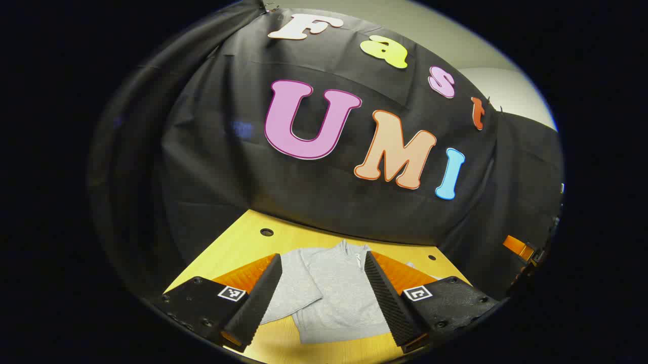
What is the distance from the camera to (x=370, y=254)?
0.441 feet

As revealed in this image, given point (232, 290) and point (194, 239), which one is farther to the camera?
point (194, 239)

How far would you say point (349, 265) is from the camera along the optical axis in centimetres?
46.3

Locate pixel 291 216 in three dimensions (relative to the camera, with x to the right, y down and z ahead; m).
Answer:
(-0.131, 0.147, 0.641)

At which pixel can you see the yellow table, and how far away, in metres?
(243, 242), 0.445 metres

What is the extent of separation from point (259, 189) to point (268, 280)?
1.802 ft

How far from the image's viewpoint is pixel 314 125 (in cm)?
51.9

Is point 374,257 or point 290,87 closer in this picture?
point 374,257

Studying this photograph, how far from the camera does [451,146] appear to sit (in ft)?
1.824

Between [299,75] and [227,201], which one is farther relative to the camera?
[227,201]

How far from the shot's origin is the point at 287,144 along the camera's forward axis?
0.542m

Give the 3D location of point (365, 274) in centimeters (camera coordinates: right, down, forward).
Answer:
(13.1, 31.9, 42.3)

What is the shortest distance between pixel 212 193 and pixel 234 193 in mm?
96

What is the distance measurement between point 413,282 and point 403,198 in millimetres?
602

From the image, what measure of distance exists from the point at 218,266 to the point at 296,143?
50.5 centimetres

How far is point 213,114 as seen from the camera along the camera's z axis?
1.472 ft

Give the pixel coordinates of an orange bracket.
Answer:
(519, 247)

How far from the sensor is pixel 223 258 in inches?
13.74

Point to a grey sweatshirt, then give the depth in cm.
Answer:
(334,293), 34.3 cm

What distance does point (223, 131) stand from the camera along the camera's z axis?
1.612 ft
